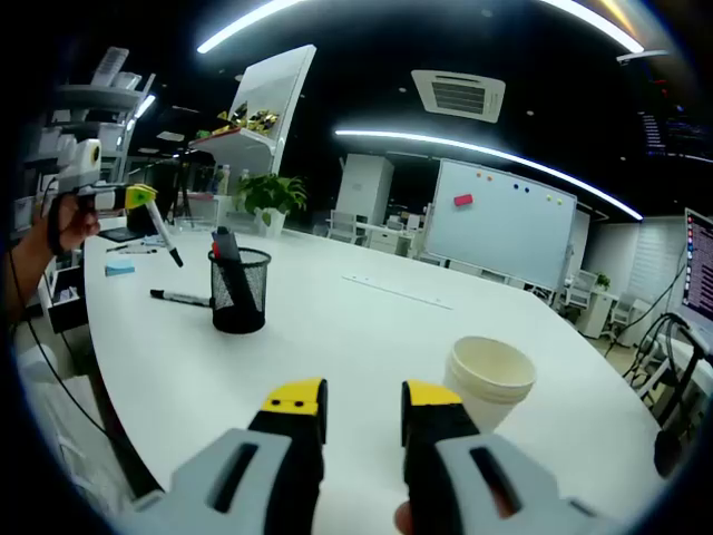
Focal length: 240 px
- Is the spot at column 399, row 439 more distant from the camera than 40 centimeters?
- No
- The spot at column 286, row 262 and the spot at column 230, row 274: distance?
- About 42.1 centimeters
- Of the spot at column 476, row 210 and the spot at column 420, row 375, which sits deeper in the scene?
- The spot at column 476, row 210
